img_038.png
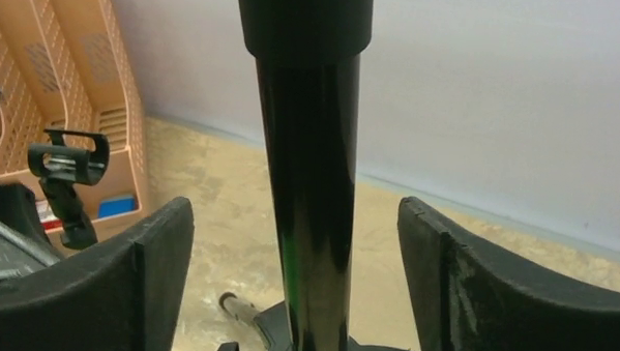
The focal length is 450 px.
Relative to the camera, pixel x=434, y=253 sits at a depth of 11.4 centimetres.
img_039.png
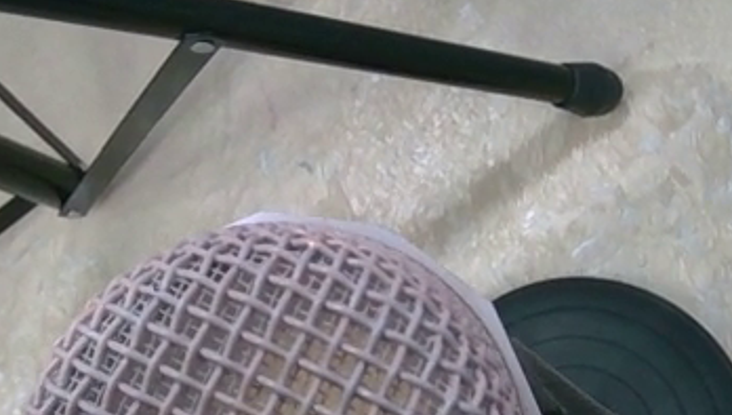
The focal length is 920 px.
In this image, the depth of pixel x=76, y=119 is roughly 39.9 centimetres.
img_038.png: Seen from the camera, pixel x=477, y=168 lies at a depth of 55.5 centimetres.
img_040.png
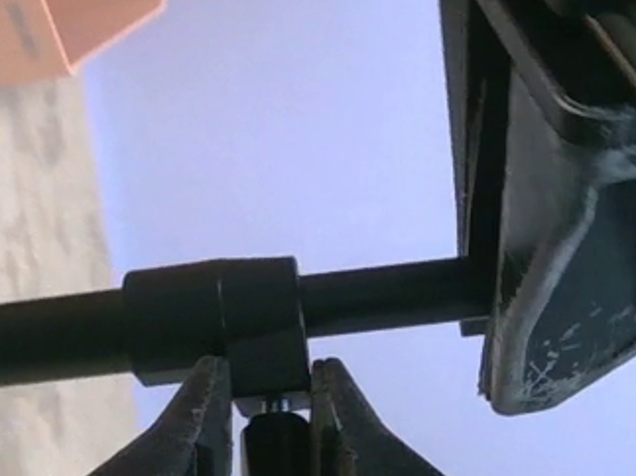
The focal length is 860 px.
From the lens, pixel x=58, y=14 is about 44.6 centimetres away.
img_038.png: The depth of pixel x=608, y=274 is 49.4 centimetres.
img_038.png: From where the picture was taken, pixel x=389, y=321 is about 46.0 centimetres away.
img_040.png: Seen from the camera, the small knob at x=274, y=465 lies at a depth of 13.8 centimetres.
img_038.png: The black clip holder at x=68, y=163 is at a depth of 33.3 centimetres.
